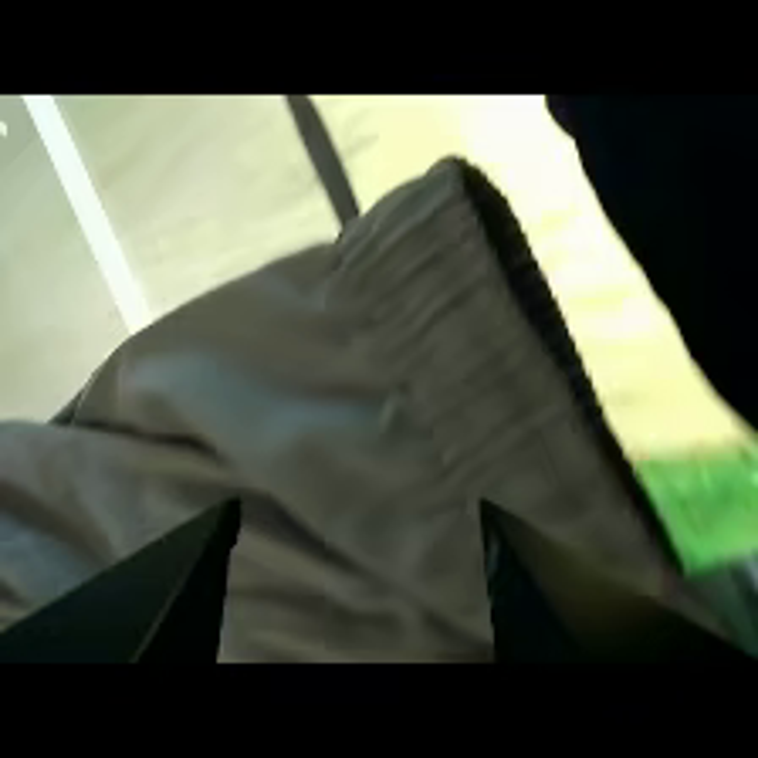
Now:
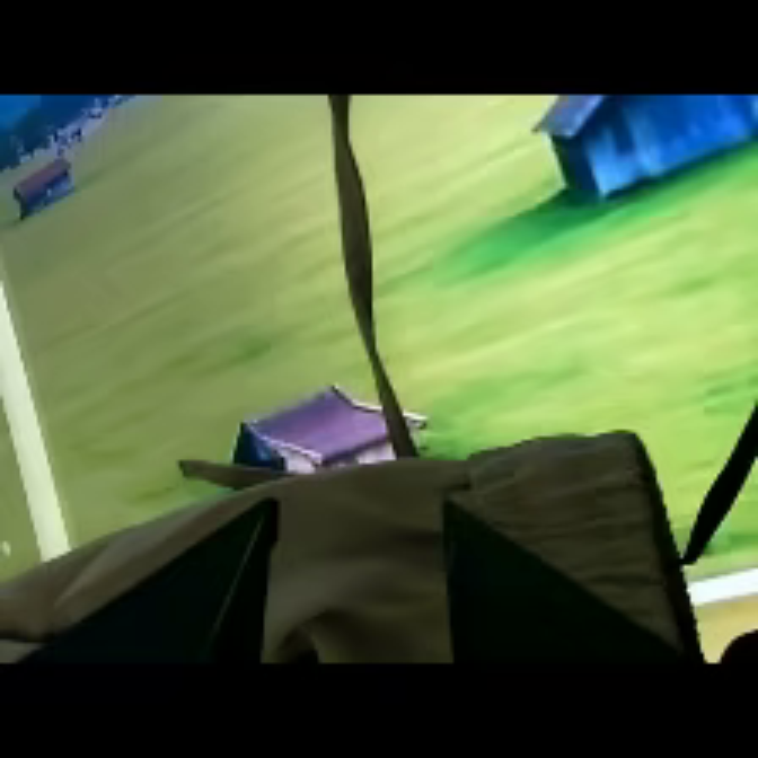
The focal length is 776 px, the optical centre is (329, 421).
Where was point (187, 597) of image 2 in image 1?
on the gripper
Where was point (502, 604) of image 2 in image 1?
on the gripper
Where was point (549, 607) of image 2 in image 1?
on the gripper
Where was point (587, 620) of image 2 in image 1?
on the gripper
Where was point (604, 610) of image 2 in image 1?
on the gripper
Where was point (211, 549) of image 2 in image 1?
on the gripper
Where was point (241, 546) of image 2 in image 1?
on the gripper
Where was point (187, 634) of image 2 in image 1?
on the gripper
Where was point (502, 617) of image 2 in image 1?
on the gripper
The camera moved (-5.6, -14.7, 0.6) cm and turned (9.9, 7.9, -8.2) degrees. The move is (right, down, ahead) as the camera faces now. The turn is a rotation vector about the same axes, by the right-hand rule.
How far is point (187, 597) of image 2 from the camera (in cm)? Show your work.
Match in image 1: it moves with the camera, so can't triangulate
Depth by eye ≈ 11.8 cm
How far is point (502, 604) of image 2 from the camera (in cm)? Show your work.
Match in image 1: it moves with the camera, so can't triangulate
Depth by eye ≈ 12.3 cm
